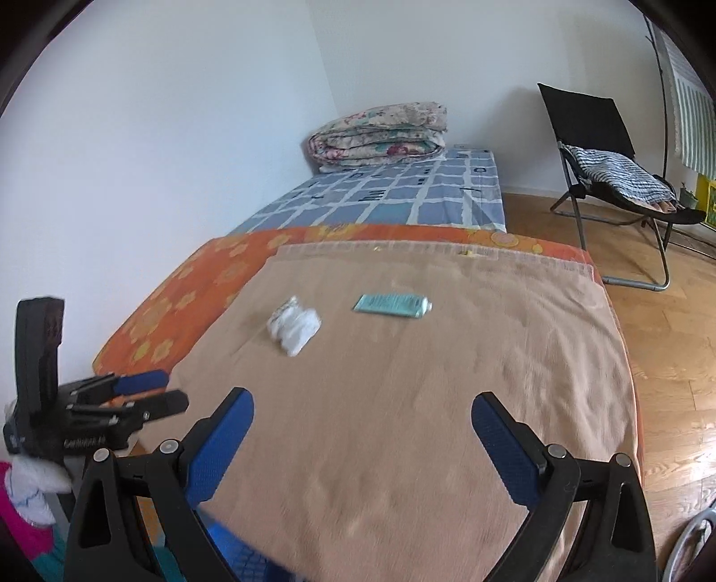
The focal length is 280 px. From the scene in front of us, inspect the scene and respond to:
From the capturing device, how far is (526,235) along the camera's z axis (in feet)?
3.583

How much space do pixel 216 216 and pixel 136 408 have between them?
102.1cm

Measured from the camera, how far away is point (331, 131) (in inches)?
47.73

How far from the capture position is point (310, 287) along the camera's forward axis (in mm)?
470

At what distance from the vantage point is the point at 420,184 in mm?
933

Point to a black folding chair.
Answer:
(606, 144)

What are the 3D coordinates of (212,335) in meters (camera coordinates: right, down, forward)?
(-0.260, 0.043, 0.434)

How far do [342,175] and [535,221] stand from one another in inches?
40.56

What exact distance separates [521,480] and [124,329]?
0.935 meters

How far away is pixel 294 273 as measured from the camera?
517 mm

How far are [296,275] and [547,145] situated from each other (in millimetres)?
1695

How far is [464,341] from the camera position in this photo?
12.66 inches

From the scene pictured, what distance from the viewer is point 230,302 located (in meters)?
0.526

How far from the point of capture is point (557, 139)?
0.898m

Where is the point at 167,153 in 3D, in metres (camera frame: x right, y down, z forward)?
(-0.685, -0.558, 0.675)

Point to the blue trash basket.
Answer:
(242, 555)

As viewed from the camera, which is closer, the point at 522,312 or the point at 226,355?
the point at 522,312

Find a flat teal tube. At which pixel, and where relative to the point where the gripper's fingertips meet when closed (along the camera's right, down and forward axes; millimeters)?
(392, 305), offset (42, -44, 254)

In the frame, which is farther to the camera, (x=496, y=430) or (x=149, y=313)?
(x=149, y=313)

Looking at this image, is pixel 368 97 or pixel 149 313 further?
pixel 368 97
